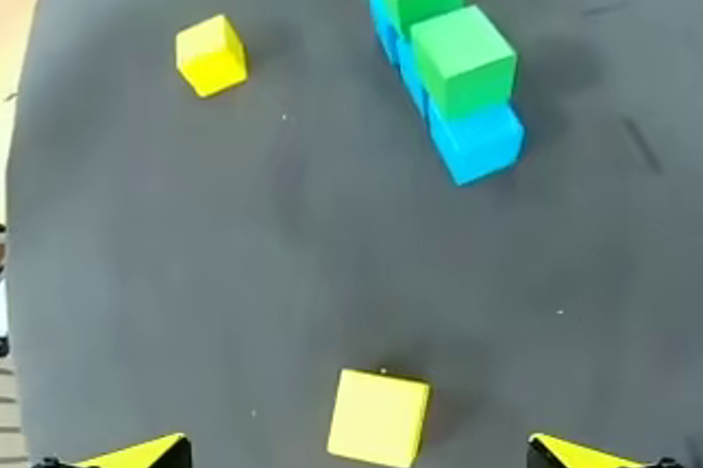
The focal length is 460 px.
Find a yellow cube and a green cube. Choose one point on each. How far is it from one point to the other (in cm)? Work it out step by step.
Yellow cube: at (377, 414), depth ≈ 15.3 cm
Green cube: at (464, 57), depth ≈ 14.7 cm
Gap across the image ≈ 12.8 cm
Depth gap = 15.3 - 14.7 = 0.6 cm
Distance = √(gap across the image² + depth gap²) = √(12.8² + 0.6²) = 12.8 cm
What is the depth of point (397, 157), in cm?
20.8
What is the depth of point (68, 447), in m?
0.21
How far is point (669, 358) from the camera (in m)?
0.16
